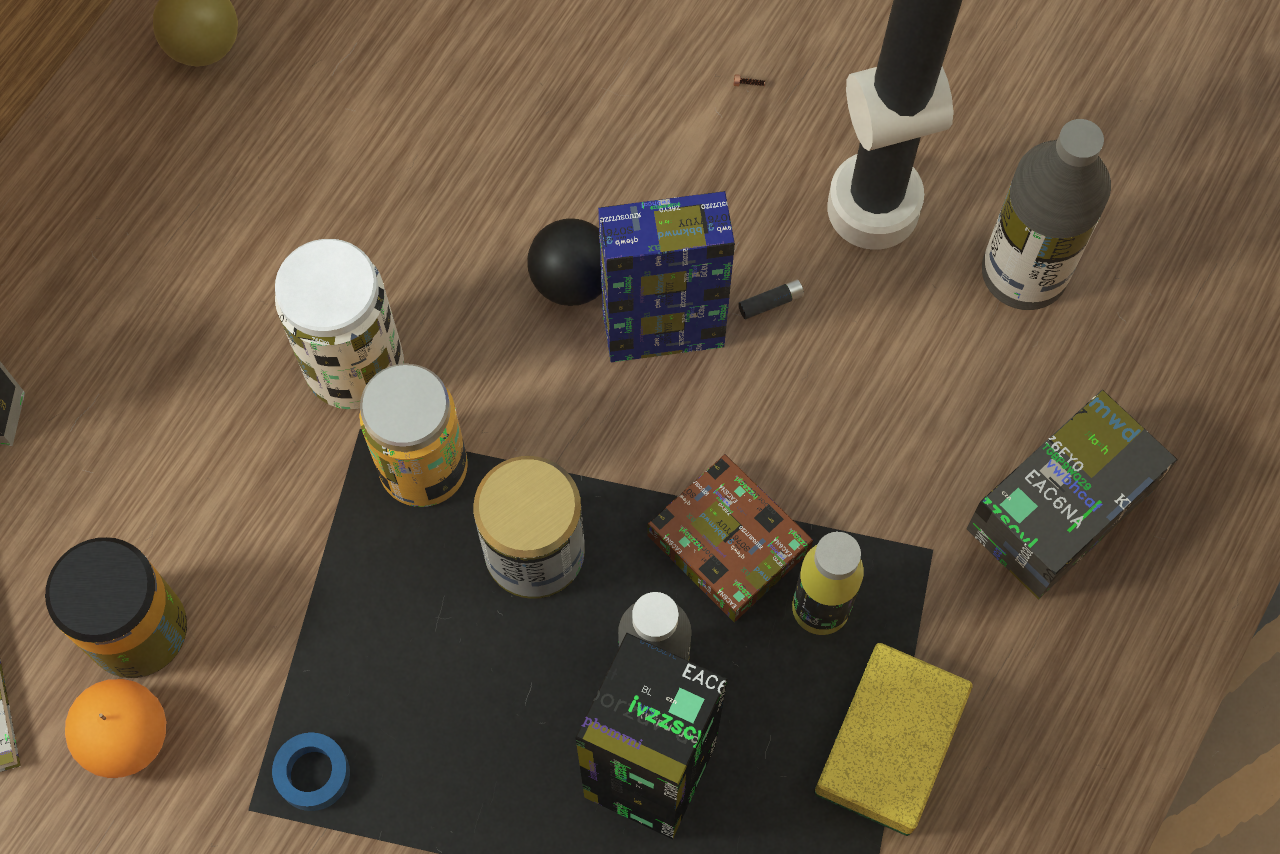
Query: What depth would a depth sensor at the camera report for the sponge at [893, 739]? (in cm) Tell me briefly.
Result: The sponge at [893, 739] sits about 136 cm away.
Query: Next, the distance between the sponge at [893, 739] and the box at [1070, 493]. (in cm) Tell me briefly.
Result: 22 cm
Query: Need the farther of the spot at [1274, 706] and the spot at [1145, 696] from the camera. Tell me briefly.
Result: I think the spot at [1145, 696].
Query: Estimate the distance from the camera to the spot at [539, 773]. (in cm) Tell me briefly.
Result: It's 139 cm away.
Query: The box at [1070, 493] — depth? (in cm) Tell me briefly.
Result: Around 140 cm.
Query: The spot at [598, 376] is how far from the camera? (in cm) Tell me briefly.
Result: Roughly 150 cm from the viewpoint.
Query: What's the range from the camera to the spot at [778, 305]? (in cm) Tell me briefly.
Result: Around 151 cm.
